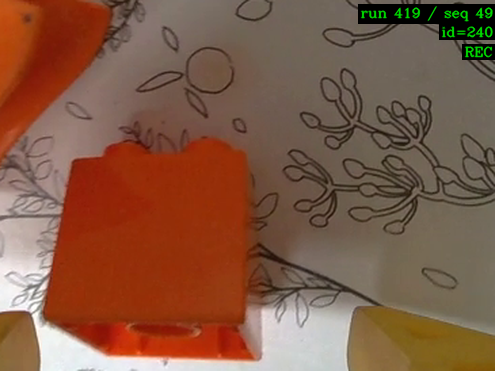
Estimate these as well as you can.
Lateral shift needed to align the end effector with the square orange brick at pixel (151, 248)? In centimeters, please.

Left by 0.7 centimetres.

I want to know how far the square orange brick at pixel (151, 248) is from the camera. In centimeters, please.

8.3 centimetres.

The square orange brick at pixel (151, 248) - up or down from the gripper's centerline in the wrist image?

Up.

